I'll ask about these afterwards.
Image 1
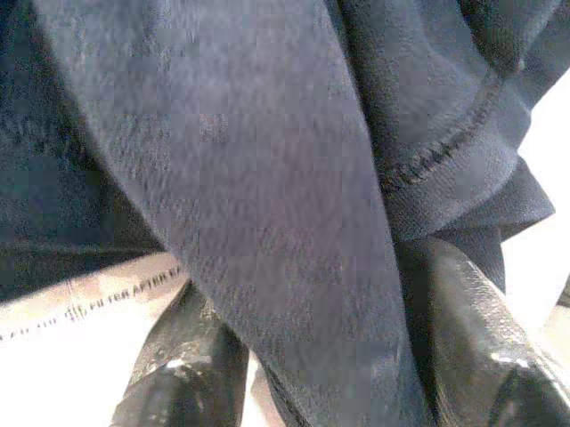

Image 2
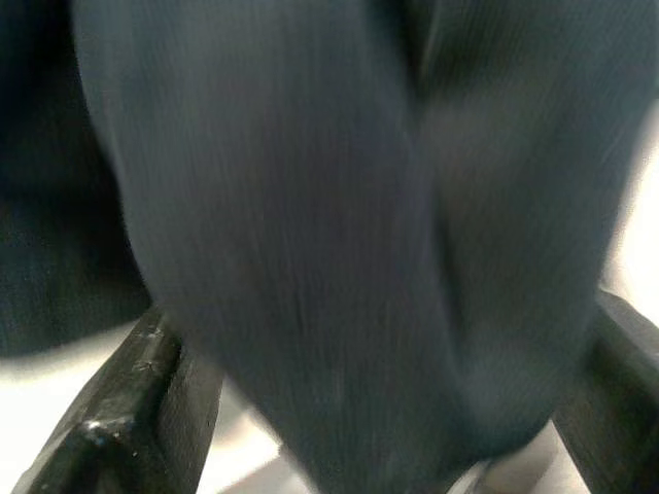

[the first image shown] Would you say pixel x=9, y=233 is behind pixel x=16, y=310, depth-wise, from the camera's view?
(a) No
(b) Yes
a
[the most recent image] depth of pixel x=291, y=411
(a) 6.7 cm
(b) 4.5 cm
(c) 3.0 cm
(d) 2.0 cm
a
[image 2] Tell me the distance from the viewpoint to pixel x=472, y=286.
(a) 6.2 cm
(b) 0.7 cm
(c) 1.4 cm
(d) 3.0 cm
a
